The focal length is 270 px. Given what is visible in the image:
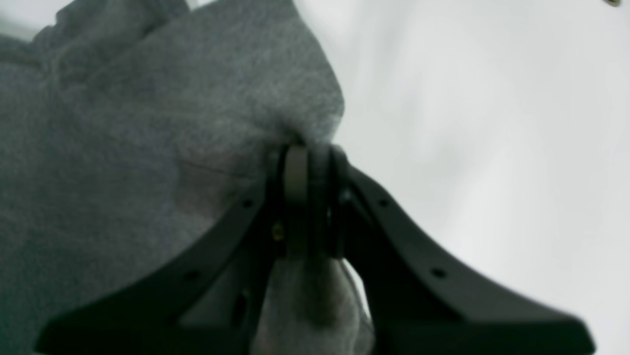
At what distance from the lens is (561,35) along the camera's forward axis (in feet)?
0.772

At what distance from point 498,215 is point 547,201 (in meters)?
0.041

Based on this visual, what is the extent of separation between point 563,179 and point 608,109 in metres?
0.074

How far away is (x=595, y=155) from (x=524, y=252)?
0.102 m

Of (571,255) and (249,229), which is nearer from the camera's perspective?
(249,229)

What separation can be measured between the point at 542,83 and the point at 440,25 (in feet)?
0.332

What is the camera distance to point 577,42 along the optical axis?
234mm

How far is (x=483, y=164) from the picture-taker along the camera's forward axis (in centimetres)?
23.1

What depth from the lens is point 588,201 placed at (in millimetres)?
221

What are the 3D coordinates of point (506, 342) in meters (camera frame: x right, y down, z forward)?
(0.027, 0.023, 0.038)

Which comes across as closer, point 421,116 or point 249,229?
point 249,229

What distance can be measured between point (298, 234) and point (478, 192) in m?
0.199

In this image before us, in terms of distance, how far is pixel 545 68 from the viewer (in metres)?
0.233

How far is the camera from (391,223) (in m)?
0.075

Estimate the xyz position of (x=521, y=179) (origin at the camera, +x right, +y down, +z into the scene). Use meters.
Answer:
(0.173, 0.001, 0.226)

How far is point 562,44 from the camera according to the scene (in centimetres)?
23.4

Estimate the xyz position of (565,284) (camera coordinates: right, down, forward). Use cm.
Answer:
(20.2, 8.7, 21.6)

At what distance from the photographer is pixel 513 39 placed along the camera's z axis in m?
0.237

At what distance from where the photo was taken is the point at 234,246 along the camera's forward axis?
6.7cm

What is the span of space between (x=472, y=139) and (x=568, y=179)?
0.084 m
